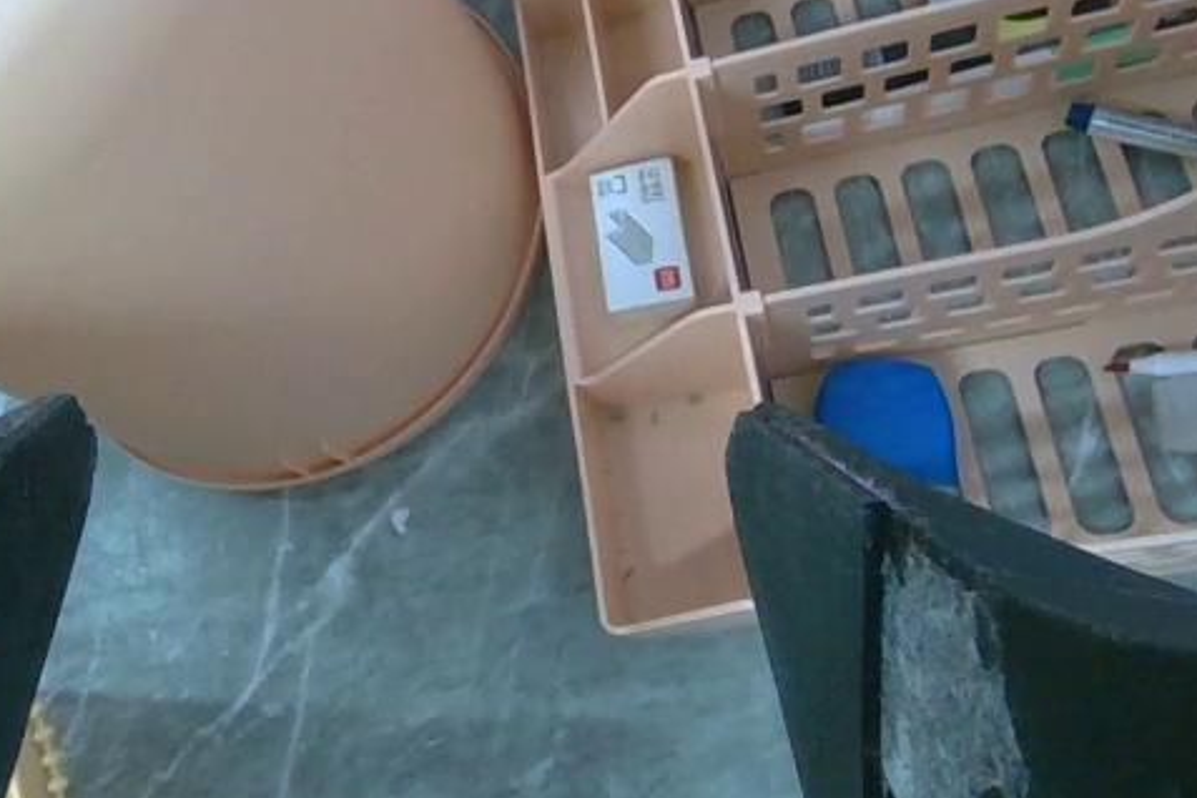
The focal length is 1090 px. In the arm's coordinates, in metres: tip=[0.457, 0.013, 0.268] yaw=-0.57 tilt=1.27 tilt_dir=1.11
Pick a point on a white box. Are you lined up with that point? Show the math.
White box: pixel (646, 272)
Going straight down, the gripper lands at: (679, 610)
Offset right in the image ≈ 0.002 m
Offset up in the image ≈ 0.110 m
Image right, in the arm's axes = (cos(yaw), sin(yaw)) = (cos(-0.57), sin(-0.57)) = (0.842, -0.540)
Image up, in the arm's axes = (-sin(yaw), cos(yaw)) = (0.540, 0.842)
Move = offset right × image right + offset up × image up = 0.002 × (0.842, -0.540) + 0.110 × (0.540, 0.842) = (0.061, 0.092) m
Goal = tip + move = (0.457, 0.013) + (0.061, 0.092) = (0.518, 0.105) m
Length of the move = √(0.061² + 0.092²) = 0.110 m
Lined up (within 0.02 m)? 0.110 ≥ 0.02, so no
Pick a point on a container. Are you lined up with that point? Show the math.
Container: pixel (41, 76)
Going straight down, the gripper lands at: (679, 610)
Offset right in the image ≈ -0.092 m
Offset up in the image ≈ 0.090 m
Image right, in the arm's axes = (cos(yaw), sin(yaw)) = (cos(-0.57), sin(-0.57)) = (0.842, -0.540)
Image up, in the arm's axes = (-sin(yaw), cos(yaw)) = (0.540, 0.842)
Move = offset right × image right + offset up × image up = -0.092 × (0.842, -0.540) + 0.090 × (0.540, 0.842) = (-0.029, 0.125) m
Goal = tip + move = (0.457, 0.013) + (-0.029, 0.125) = (0.428, 0.138) m
Length of the move = √((-0.029)² + 0.125²) = 0.128 m
Lined up (within 0.02 m)? 0.128 ≥ 0.02, so no
